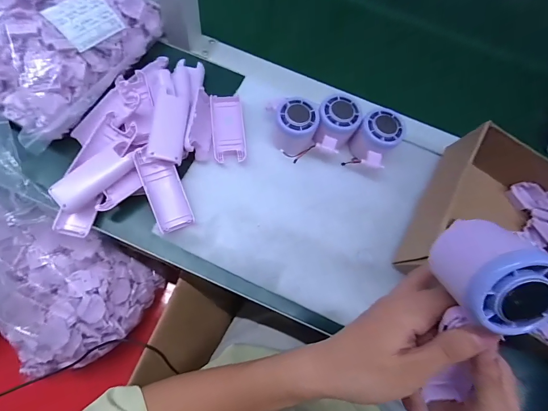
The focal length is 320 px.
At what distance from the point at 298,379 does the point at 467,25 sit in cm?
91.2

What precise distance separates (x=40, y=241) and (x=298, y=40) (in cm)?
94.4

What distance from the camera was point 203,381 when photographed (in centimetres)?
27.4

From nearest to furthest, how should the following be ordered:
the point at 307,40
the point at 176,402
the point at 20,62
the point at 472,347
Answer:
the point at 472,347
the point at 176,402
the point at 20,62
the point at 307,40

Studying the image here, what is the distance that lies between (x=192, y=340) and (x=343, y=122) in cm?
39.2

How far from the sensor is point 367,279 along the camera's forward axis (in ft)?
1.296

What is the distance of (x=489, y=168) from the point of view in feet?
1.557

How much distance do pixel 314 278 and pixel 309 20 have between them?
0.911 metres

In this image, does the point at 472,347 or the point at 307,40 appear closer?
the point at 472,347

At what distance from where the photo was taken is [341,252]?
15.93 inches

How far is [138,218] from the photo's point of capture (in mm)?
413

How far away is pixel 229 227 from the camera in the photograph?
40.3cm

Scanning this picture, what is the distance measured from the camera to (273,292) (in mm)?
387

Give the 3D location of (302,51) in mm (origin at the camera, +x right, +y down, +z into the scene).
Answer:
(96, -526, 1093)

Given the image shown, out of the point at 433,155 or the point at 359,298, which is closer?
the point at 359,298

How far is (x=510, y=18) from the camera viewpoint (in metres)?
0.688

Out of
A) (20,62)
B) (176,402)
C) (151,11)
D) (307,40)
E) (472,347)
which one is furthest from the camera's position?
(307,40)

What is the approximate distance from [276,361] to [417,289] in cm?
13.3

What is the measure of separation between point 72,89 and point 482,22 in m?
0.861

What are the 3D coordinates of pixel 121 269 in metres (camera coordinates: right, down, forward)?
(-0.227, 0.095, 0.456)

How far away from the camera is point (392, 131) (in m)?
0.407

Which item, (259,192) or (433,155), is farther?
(433,155)

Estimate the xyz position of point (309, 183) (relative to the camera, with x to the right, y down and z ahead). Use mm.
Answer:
(46, -28, 419)
